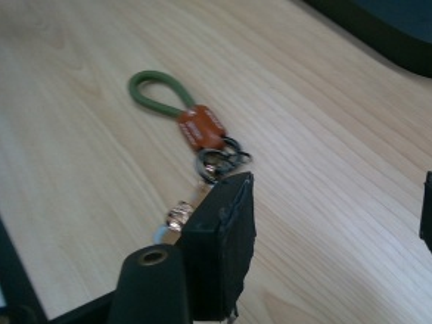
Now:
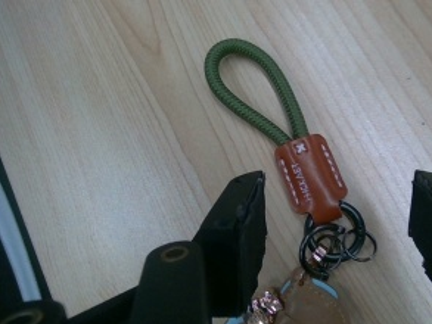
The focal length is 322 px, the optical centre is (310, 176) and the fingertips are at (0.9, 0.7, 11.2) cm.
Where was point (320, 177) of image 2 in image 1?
[206, 125]
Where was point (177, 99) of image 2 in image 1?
[113, 114]
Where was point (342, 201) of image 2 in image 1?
[224, 137]
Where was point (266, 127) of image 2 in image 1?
[171, 111]
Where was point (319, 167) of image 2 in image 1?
[204, 120]
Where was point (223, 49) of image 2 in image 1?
[140, 77]
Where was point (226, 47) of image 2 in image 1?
[141, 76]
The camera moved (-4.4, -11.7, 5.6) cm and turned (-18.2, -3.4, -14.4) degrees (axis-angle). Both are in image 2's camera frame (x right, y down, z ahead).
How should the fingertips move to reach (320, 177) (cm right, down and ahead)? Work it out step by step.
Same point in image 1: (206, 125)
Lens distortion: small
With the camera's turn undone = (206, 125) rotated by (18.2, 3.4, 14.4) degrees = (247, -12)
Disparity in y = -12 - 177 = -189 px
Pixels from centre = -12 - 176 = -188 px
Depth = (focal length · move down - pixels from centre · move ahead) / disparity = (322 · (-11.7) - (-188) · 5.6) / (-189) = (-3767.4 - (-1052.8)) / (-189) = -2714.6 / (-189) = 14.4 cm
Right of the camera = (x - centre x) · depth / focal length = (320 - 310) · 14.4 / 322 = 0.4 cm
Down from the camera = (y - centre y) · depth / focal length = (177 - 176) · 14.4 / 322 = 0.0 cm
Offset = (right, down, depth) - fingertips = (0.4, 0.0, 14.4) - (0.9, 0.7, 11.2) = (-0.5, -0.7, 3.2) cm
Would the fingertips close on that exact spot? no
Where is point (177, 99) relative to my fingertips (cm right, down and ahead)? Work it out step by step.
Same point in image 1: (113, 114)
Lens distortion: small
With the camera's turn undone = (113, 114) rotated by (18.2, 3.4, 14.4) degrees = (149, -51)
Disparity in y = -51 - 99 = -150 px
Pixels from centre = -51 - 176 = -227 px
Depth = (focal length · move down - pixels from centre · move ahead) / disparity = (322 · (-11.7) - (-227) · 5.6) / (-150) = (-3767.4 - (-1271.2)) / (-150) = -2496.2 / (-150) = 16.6 cm
Right of the camera = (x - centre x) · depth / focal length = (177 - 310) · 16.6 / 322 = -6.9 cm
Down from the camera = (y - centre y) · depth / focal length = (99 - 176) · 16.6 / 322 = -4.0 cm
Offset = (right, down, depth) - fingertips = (-6.9, -4.0, 16.6) - (0.9, 0.7, 11.2) = (-7.8, -4.7, 5.4) cm
Would the fingertips close on that exact spot? no
